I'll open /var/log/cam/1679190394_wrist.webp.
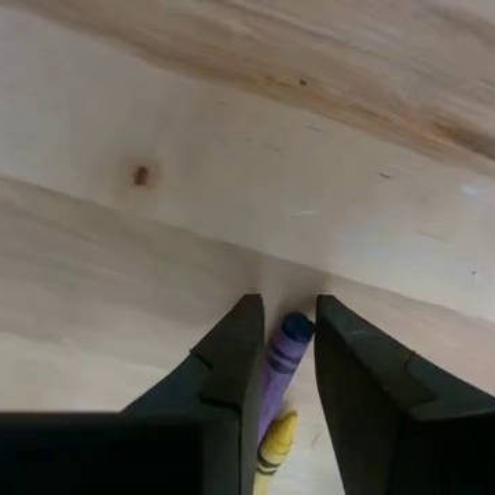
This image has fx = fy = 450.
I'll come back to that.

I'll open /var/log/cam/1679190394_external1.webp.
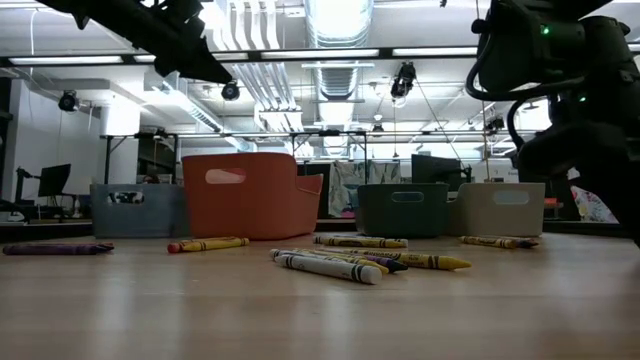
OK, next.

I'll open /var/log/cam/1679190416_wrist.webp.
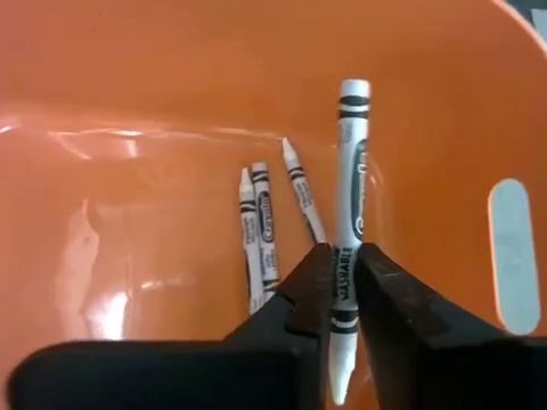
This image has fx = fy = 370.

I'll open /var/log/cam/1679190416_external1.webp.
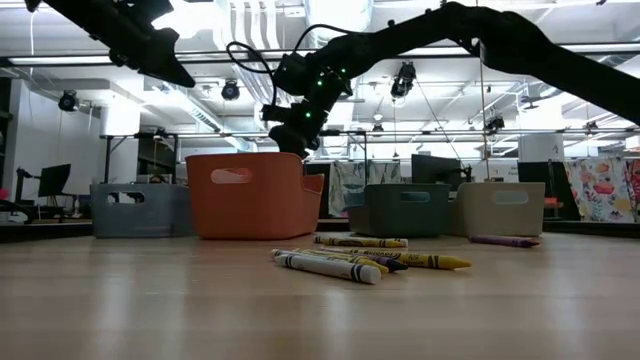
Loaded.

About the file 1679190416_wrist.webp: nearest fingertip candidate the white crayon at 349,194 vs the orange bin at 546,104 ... The white crayon.
